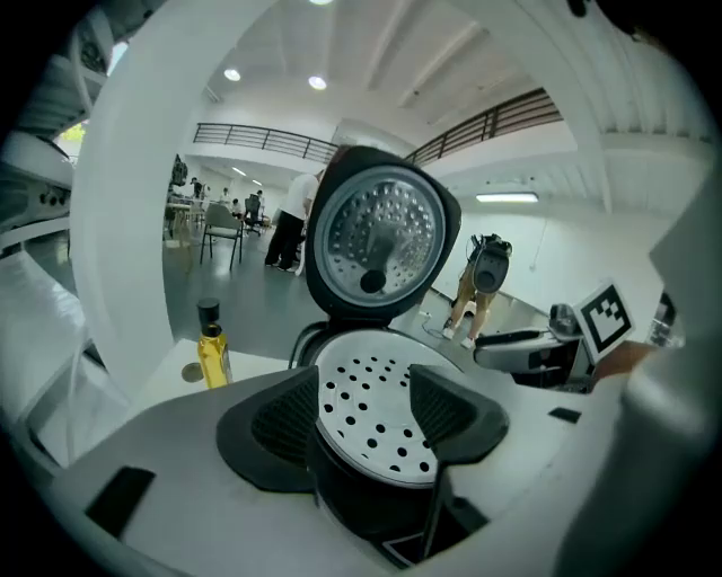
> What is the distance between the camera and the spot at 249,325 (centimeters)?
123.0 cm
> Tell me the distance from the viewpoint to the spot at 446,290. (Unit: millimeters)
3663 mm
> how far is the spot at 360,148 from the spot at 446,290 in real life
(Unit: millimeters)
3967 mm
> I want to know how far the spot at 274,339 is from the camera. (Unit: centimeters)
120.1 cm
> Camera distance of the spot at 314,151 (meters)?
4.377 m
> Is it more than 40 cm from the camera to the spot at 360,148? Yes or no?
no
